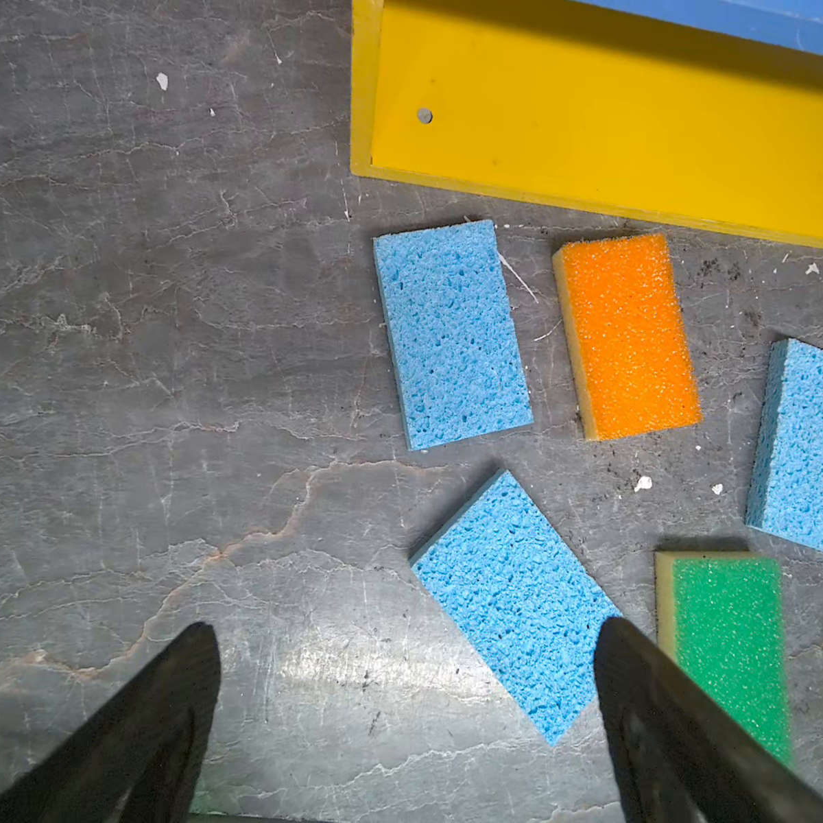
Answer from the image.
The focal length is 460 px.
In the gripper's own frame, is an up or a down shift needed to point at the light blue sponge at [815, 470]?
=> Down.
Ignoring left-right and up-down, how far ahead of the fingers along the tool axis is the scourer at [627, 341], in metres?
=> 0.201 metres.
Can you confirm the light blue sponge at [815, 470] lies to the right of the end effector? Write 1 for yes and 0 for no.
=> 1
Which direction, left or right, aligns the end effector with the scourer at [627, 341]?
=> Right.
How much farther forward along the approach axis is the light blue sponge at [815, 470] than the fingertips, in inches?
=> 7.0 inches.
